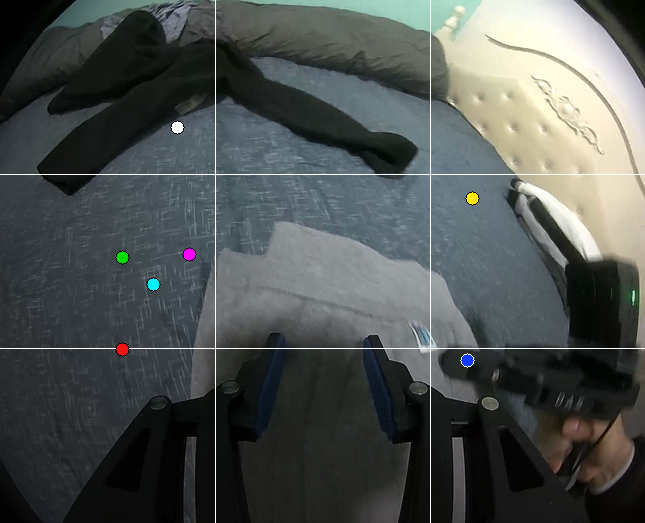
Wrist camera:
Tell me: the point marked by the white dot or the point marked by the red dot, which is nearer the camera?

The point marked by the red dot

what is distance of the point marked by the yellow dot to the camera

Roughly 0.460 m

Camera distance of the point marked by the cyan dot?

Roughly 0.170 m

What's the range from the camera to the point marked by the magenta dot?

Roughly 0.194 m

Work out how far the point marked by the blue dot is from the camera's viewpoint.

Roughly 0.145 m

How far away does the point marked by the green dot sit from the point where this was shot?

Roughly 0.166 m

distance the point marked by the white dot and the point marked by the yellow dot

Roughly 0.571 m

